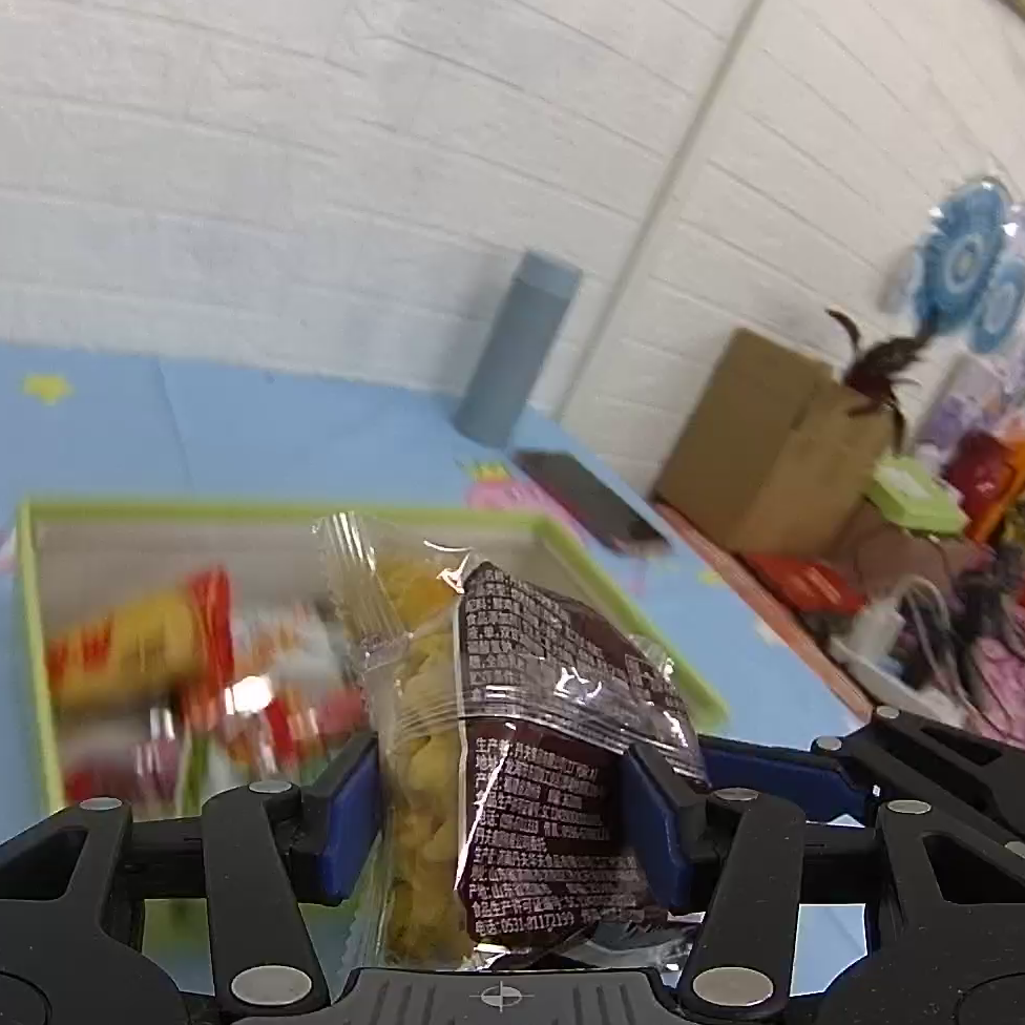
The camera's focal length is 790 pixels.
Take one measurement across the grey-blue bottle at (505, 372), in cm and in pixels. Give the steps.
Actual span: about 18.8 cm
Edges: (475, 441), (555, 259)
Apparent span = sqrt((555 - 475)^2 + (441 - 259)^2) = 199 px
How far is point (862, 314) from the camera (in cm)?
106.7
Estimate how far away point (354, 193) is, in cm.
61.7
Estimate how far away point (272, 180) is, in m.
0.574
